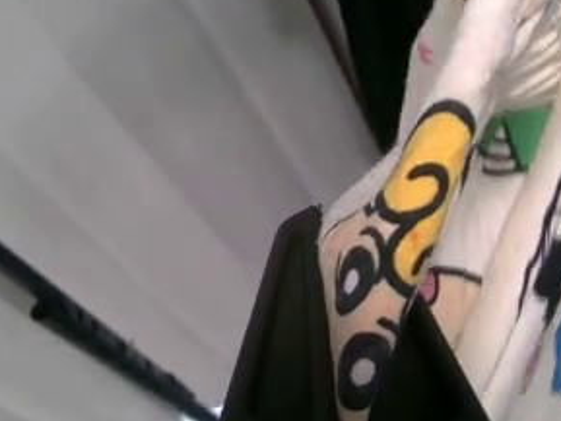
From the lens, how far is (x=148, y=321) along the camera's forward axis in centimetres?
107.3

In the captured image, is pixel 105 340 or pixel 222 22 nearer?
pixel 105 340

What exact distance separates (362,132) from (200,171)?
28.7 centimetres

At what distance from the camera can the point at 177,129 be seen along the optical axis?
87.5 cm

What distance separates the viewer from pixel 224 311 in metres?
1.117

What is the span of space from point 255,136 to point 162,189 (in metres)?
0.158

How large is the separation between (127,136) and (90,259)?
0.212 m

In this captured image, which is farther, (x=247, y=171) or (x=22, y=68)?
(x=247, y=171)

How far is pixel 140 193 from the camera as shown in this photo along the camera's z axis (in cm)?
90.1

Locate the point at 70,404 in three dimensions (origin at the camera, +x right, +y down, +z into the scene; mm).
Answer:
(-380, 353, 1121)

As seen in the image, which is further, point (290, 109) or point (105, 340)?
point (290, 109)

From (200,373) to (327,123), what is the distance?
1.809 ft

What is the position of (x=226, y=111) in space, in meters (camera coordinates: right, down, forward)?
(-0.076, -0.139, 0.902)

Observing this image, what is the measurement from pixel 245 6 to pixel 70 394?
73.4 cm

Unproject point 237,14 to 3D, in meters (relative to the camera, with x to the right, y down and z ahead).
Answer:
(-0.056, -0.257, 0.843)

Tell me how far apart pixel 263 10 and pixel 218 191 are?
10.48 inches

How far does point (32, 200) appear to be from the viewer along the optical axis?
846 millimetres

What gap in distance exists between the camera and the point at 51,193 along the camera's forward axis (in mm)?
854

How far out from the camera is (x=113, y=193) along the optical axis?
2.908ft

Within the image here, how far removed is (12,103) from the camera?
76.5cm

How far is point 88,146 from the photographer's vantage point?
0.833m
